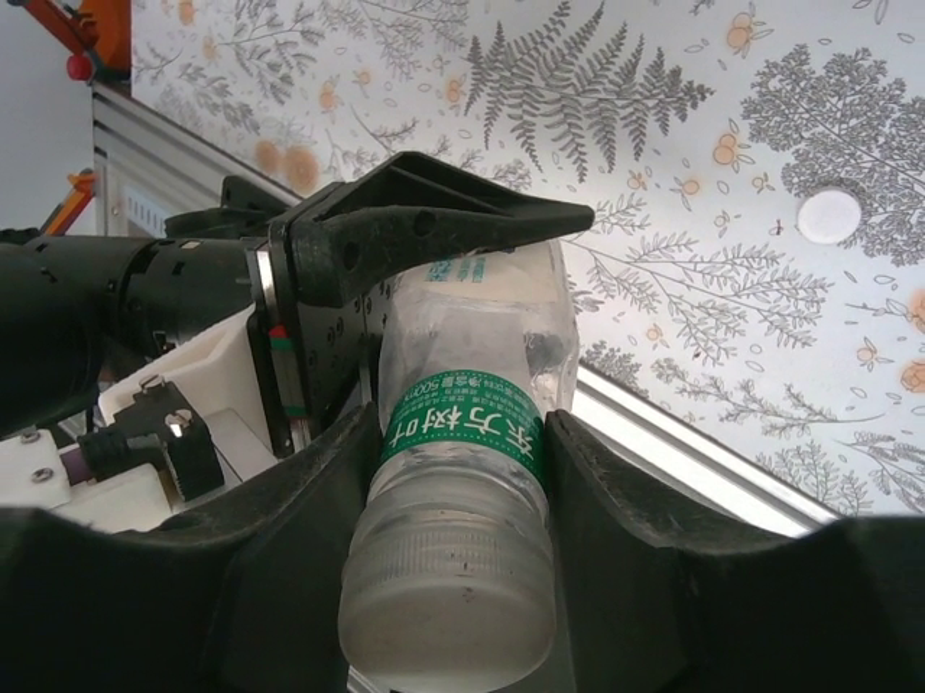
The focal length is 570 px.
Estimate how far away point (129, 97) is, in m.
0.575
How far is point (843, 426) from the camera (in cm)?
33.7
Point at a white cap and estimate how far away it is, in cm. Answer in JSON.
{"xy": [830, 215], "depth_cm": 30.6}
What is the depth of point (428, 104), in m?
0.406
